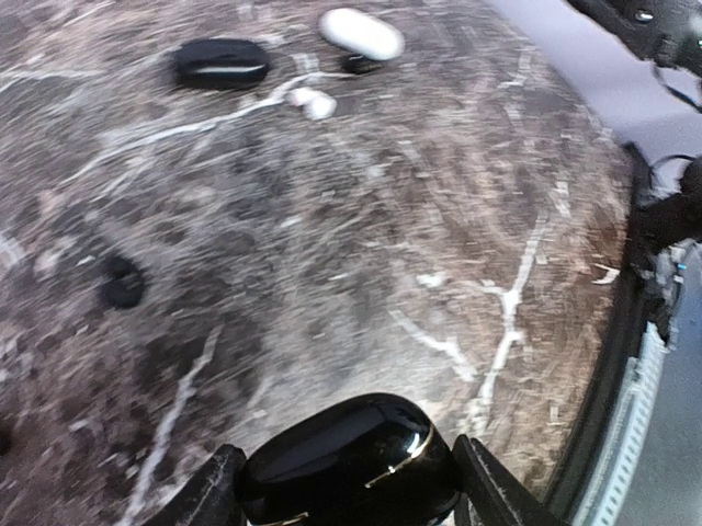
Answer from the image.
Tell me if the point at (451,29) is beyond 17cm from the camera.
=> yes
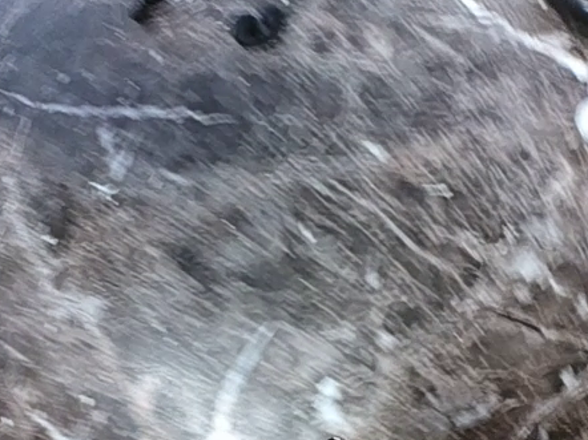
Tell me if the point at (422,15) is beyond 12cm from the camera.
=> yes
